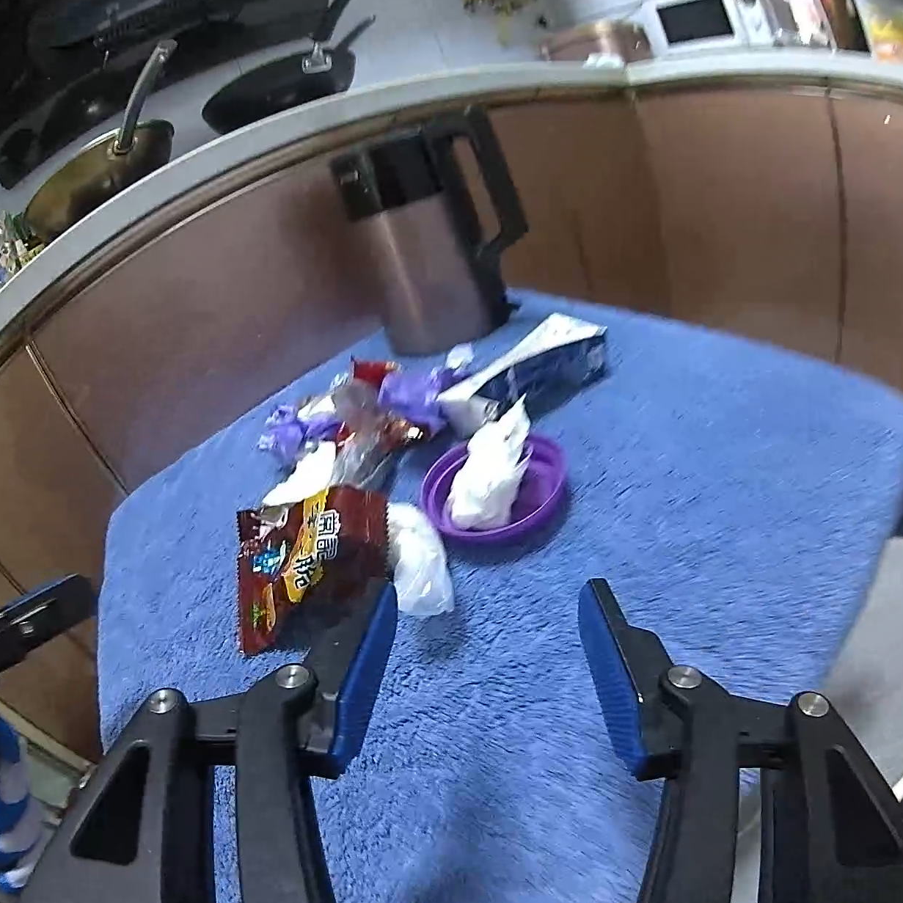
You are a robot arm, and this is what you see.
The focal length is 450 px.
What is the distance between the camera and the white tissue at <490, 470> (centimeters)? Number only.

22.4

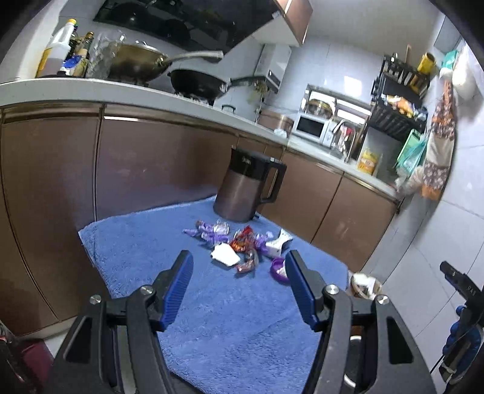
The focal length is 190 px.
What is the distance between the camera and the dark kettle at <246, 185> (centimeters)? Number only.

60.5

